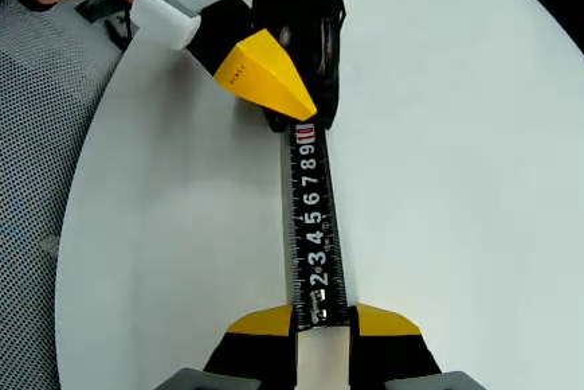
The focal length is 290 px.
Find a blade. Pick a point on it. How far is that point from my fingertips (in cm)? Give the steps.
Where the fingertips would meet: at (332, 294), depth ≈ 12.5 cm
Blade: at (309, 233), depth ≈ 12.3 cm
Forward = object depth − fingertip depth = 12.3 − 12.5 = -0.2 cm
Right of the fingertips ≈ -1.0 cm
Down from the fingertips ≈ -3.1 cm
Straight-line distance = √(forward² + right² + down²) = √((-0.2)² + (-1.0)² + (-3.1)²) = 3.3 cm
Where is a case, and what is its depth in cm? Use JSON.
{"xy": [309, 24], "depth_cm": 14.0}
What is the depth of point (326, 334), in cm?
12.2
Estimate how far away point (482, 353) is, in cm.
11.2
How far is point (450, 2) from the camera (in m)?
0.27
